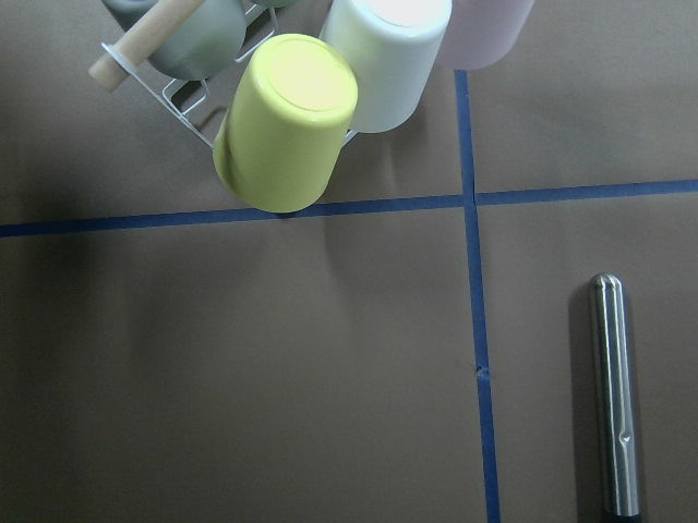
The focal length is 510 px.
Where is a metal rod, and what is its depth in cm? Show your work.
Position in the image: (614, 398)
Edge pixels: (598, 398), (634, 397)
Apparent size = sqrt((634 - 598)^2 + (398 - 397)^2) = 36 px
Real size: about 2.6 cm
Depth = focal length * real size / apparent size = 510 * 2.6 / 36 = 36.8 cm
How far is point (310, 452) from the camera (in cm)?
39.1
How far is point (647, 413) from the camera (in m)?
0.384
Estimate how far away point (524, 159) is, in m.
0.399
